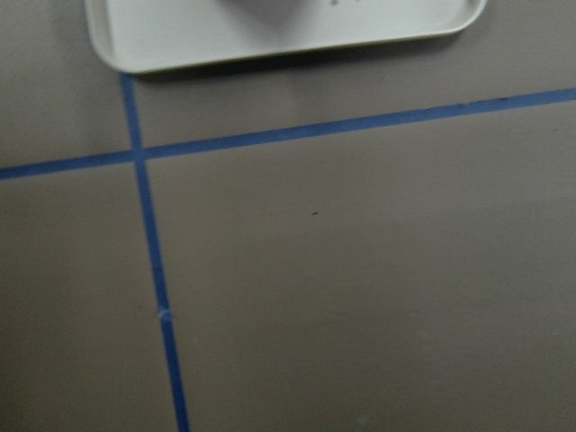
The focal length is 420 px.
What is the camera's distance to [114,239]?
1.154ft

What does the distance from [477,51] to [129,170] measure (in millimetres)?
298

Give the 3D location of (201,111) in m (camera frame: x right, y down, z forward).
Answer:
(-0.072, -0.088, 0.343)

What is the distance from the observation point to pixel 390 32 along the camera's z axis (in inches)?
13.02

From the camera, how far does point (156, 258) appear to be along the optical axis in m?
0.352

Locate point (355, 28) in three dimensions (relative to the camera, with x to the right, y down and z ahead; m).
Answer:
(0.053, -0.151, 0.332)

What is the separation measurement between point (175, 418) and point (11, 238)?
208 mm

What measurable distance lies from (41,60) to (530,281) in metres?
0.441

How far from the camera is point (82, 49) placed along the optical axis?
0.344m

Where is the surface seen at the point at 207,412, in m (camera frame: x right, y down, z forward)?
(-0.069, 0.166, 0.358)

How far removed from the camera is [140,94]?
13.54 inches

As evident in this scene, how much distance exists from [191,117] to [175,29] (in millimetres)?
71

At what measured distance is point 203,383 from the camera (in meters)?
0.356

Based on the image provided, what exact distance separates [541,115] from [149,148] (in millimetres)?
318

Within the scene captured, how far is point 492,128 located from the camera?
1.102ft

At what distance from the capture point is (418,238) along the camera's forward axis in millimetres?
343

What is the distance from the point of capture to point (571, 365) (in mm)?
344

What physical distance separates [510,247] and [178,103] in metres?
0.296
